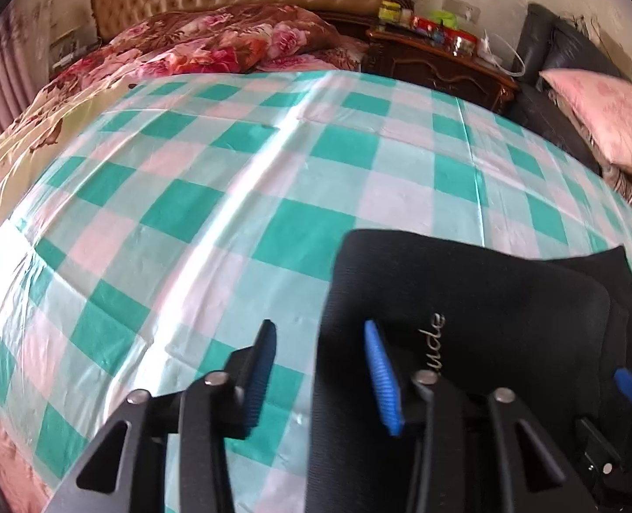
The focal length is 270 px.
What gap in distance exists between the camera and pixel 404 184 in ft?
0.713

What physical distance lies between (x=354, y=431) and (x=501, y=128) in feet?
1.456

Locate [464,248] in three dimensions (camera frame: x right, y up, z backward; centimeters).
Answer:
(7.9, 0.4, -12.8)

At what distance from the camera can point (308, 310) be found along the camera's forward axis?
0.157 m

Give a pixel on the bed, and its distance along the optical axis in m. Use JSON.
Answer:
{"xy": [199, 200], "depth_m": 0.208}

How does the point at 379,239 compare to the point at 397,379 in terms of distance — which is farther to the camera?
the point at 379,239

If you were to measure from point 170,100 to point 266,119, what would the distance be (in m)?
0.177

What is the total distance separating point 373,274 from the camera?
129 millimetres

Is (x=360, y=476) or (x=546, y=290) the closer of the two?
(x=360, y=476)

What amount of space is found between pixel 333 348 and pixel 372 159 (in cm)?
18.1

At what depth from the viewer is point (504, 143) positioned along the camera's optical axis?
284 millimetres

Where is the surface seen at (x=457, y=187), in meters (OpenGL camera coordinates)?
(0.130, 0.064, -0.220)

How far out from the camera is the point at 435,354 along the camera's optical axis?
0.113 meters

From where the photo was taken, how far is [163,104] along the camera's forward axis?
0.309 metres

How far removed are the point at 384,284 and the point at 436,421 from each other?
7.6 centimetres

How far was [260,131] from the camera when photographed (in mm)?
273

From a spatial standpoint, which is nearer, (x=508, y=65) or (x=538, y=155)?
(x=538, y=155)

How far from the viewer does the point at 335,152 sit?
238 millimetres
